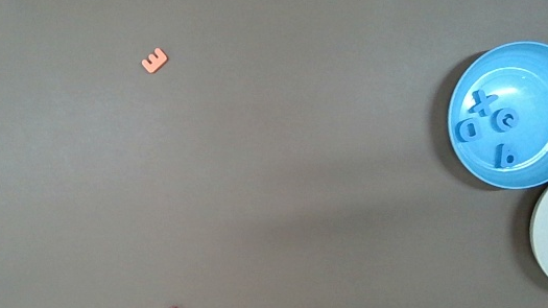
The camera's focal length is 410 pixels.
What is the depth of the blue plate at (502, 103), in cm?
55.3
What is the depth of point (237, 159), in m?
0.568
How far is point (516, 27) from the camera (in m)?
0.558
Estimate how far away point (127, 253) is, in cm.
57.8
